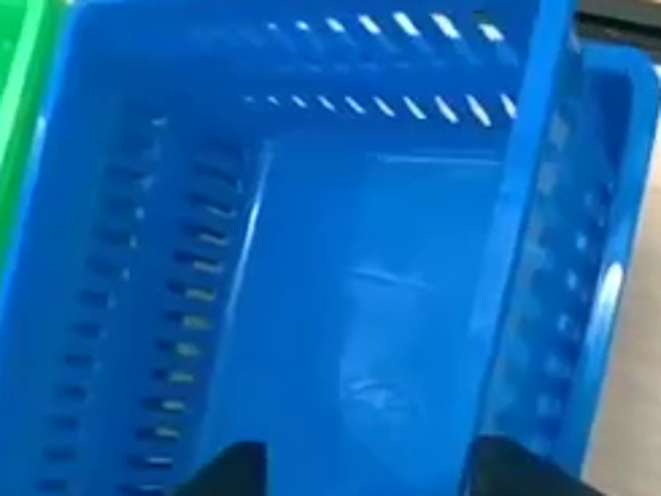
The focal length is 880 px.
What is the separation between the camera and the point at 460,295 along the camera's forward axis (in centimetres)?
19.2

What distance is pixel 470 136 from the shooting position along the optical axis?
0.633ft

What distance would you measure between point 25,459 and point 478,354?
0.115 metres

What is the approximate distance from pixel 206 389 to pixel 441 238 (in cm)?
7.3

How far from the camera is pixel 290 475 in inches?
8.07

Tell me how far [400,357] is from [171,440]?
0.065 metres

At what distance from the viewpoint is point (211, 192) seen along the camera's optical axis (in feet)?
0.722

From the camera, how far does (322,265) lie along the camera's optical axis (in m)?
0.211

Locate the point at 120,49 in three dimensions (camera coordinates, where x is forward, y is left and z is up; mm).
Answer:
(194, 47, 43)

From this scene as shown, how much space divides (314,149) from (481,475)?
0.132 m

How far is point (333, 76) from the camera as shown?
19.0 cm

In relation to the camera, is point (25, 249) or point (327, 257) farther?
point (327, 257)

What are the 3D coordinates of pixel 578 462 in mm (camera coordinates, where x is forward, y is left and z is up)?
(143, -41, -35)

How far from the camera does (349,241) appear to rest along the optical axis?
20.9cm

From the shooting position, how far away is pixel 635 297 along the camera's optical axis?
0.663 ft

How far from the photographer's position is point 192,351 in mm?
219

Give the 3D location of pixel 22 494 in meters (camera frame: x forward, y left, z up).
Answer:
(0.186, 0.069, -0.055)

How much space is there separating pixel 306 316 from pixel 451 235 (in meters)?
0.041

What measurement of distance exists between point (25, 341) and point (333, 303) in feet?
0.233
